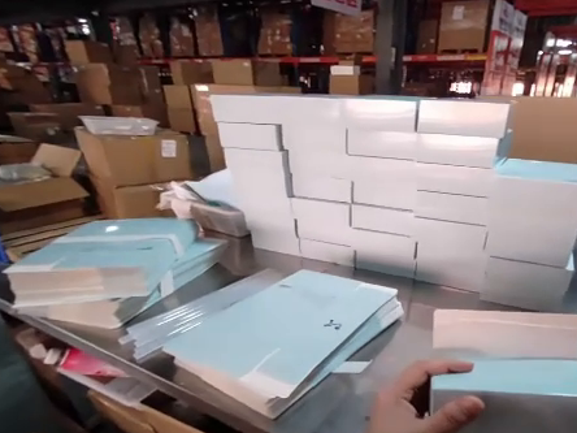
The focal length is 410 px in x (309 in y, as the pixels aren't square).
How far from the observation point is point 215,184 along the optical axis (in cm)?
126.8

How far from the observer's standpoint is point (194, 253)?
91.6 cm

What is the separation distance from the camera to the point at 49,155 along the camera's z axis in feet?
11.32

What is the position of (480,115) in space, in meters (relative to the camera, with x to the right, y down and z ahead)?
(0.292, -0.205, 0.586)

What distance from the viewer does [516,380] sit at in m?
0.30

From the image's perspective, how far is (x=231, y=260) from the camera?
1205 mm

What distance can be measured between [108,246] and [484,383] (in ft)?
2.28

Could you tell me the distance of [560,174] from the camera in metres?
0.58

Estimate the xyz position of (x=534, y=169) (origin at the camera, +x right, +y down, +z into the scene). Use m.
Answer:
(0.401, -0.103, 0.610)

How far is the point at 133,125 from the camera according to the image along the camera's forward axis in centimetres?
315.8

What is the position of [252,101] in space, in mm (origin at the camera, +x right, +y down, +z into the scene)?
(-63, -295, 839)

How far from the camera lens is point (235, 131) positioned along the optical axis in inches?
35.01

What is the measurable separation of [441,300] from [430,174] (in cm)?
38.7

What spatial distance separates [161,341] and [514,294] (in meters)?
0.60

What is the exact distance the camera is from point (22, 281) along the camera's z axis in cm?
76.7
